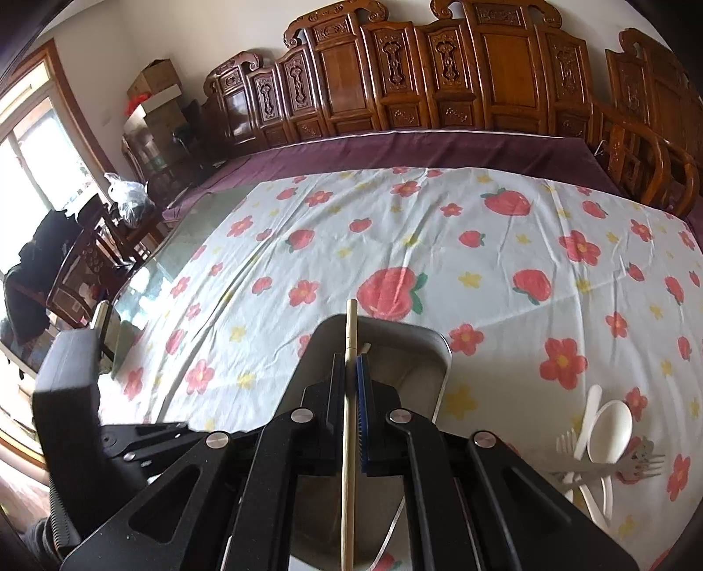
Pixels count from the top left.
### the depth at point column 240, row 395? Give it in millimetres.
~284mm.

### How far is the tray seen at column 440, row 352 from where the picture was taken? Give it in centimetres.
~21.3cm.

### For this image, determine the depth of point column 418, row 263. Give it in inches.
~13.0in.

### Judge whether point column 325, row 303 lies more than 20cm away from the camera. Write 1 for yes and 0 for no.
1

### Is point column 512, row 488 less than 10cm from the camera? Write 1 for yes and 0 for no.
1

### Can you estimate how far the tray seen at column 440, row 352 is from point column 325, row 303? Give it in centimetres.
~16.4cm.

